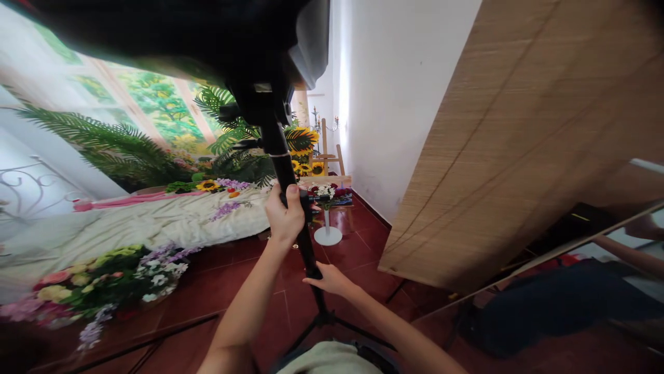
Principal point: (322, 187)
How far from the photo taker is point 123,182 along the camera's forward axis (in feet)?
7.252

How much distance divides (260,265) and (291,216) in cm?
11.4

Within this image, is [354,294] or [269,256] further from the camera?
[354,294]

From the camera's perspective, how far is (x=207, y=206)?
5.639 ft

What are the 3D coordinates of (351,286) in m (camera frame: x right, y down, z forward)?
(0.065, 0.293, 0.369)

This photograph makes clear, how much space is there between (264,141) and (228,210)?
1.350 metres

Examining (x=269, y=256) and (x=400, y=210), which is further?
(x=400, y=210)

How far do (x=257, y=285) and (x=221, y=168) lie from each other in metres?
1.413

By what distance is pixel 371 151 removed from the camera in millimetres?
1685

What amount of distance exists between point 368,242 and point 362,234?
5.30 inches

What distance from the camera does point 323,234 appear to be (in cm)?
163.8

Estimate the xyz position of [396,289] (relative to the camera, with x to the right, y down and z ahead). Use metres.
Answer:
(0.553, 1.003, 1.235)

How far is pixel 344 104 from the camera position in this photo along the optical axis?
1846 millimetres

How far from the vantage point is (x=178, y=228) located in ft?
4.769

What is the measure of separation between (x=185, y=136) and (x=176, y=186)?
76.0cm

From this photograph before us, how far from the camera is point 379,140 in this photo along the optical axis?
1633mm

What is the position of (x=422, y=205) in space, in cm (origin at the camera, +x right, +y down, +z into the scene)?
(42.6, 10.0, 70.1)

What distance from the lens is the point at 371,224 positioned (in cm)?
177.9

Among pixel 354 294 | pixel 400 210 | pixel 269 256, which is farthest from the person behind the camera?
pixel 400 210

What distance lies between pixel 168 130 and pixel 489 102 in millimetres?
2538

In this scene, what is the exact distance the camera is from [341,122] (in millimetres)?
2080

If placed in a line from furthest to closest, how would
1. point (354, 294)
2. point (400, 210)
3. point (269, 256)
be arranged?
point (400, 210) → point (354, 294) → point (269, 256)
